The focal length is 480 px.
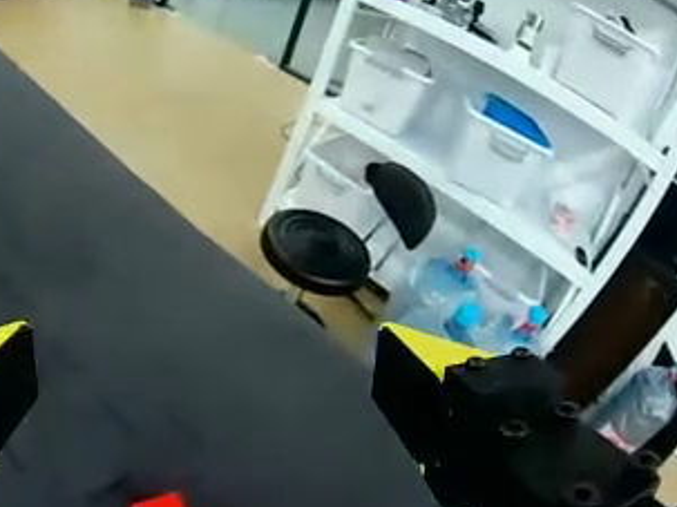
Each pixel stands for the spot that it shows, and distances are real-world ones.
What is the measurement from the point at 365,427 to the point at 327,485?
0.071 metres

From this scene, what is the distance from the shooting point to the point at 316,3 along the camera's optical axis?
3220 mm

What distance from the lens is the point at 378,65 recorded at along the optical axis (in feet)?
4.611

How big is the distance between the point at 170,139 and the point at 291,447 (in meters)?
2.030

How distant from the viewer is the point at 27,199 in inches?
16.09

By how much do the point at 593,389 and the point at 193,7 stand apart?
13.385ft

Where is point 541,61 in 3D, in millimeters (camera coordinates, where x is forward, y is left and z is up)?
(1265, -651, 535)

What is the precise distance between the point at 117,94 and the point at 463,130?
1846 millimetres

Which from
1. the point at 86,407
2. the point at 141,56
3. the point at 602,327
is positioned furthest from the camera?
the point at 141,56

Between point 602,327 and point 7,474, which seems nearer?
point 7,474

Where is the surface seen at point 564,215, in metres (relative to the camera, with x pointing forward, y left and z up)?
(1.483, -0.778, 0.092)

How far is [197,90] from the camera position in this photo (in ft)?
8.573

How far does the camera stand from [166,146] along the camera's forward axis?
2033 millimetres

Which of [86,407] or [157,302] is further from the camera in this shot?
[157,302]

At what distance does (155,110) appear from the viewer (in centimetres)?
223.8

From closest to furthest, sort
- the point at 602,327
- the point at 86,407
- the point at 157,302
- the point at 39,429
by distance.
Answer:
1. the point at 39,429
2. the point at 86,407
3. the point at 157,302
4. the point at 602,327

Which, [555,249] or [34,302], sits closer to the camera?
[34,302]

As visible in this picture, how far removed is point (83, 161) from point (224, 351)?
29.9 centimetres

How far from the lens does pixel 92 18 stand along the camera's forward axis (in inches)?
115.11

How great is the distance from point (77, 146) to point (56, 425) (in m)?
0.379

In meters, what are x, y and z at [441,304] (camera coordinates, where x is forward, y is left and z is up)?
(1.259, -0.280, -0.144)

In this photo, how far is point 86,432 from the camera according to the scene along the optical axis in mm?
280

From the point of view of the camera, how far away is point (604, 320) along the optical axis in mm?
1435
